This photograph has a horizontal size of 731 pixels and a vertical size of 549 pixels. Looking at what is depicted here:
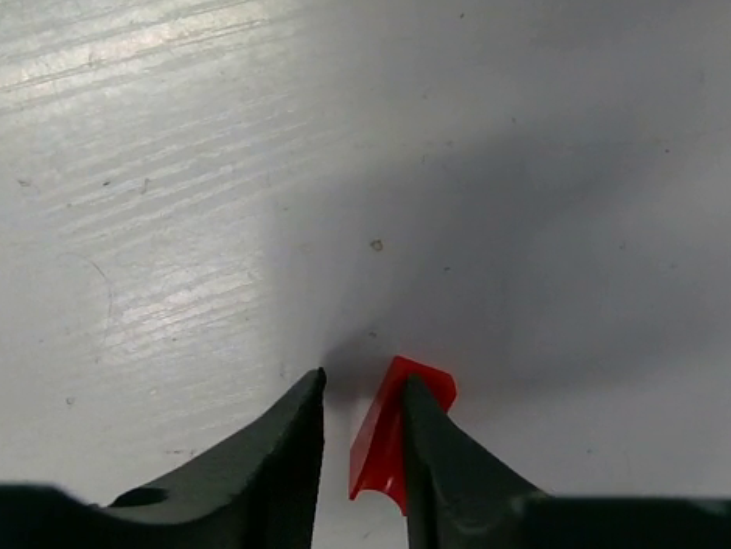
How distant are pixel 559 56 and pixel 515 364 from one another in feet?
0.237

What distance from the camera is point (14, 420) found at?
0.517ft

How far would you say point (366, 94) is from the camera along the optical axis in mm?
129

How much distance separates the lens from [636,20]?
124mm

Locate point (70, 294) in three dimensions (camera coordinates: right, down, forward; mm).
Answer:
(-70, 5, 145)

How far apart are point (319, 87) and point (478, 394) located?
83 millimetres

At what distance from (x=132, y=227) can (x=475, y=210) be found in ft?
0.254

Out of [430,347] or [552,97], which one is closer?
[552,97]

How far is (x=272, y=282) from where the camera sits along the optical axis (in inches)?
5.67

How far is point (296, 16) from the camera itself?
0.124 metres

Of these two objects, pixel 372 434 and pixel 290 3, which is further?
pixel 372 434

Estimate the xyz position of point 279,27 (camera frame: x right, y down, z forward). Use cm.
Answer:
(-1.7, -4.9, 12.5)

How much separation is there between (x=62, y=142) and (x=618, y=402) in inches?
5.75

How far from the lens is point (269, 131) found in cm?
13.2

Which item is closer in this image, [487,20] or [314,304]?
[487,20]

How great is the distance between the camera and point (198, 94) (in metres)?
0.129

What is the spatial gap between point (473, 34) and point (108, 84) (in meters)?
0.076

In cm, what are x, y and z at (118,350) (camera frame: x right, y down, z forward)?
(-6.1, 1.9, 15.0)

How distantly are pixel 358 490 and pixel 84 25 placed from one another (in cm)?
12.2

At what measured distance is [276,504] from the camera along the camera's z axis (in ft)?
0.266

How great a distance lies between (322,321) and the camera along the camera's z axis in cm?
14.7
